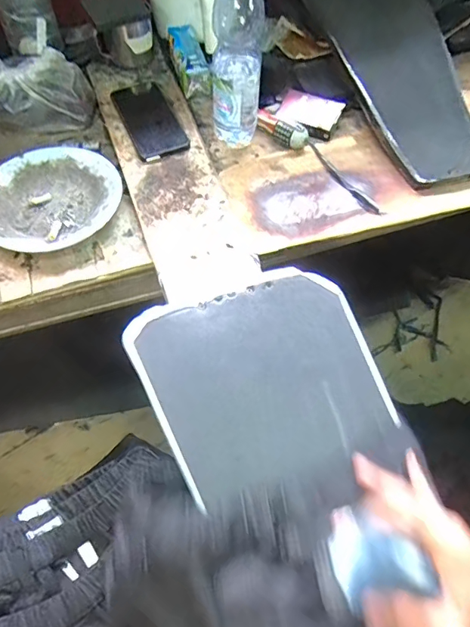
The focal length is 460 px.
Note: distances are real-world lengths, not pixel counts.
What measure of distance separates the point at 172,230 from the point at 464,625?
50.9cm

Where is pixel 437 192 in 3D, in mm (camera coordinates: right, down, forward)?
(286, -168, 668)

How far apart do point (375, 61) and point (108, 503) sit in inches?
29.06

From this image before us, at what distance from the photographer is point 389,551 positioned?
12.91 inches

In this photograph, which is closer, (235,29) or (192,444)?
(192,444)

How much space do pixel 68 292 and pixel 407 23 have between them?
0.688 m

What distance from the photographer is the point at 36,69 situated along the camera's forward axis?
2.183 feet

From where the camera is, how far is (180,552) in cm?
36.8

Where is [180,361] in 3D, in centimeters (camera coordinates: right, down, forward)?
(-6.0, 5.4, 49.8)

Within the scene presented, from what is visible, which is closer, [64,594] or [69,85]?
[64,594]

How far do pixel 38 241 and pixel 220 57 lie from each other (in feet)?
1.149

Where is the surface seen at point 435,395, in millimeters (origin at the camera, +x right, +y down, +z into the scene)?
(591, 247, 1343)

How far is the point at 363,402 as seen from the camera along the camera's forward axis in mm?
474

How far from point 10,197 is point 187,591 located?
1.830 feet

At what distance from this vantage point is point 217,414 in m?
0.464

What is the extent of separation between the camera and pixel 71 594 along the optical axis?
555 millimetres

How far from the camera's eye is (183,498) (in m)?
0.384

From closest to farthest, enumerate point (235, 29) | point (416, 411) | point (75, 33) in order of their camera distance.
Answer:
point (235, 29) < point (75, 33) < point (416, 411)

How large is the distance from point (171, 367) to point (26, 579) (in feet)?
1.151

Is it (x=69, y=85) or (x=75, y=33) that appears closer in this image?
(x=69, y=85)

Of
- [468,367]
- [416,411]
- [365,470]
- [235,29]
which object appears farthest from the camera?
[468,367]

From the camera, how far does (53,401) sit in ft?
4.299

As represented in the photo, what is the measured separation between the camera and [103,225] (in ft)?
2.007
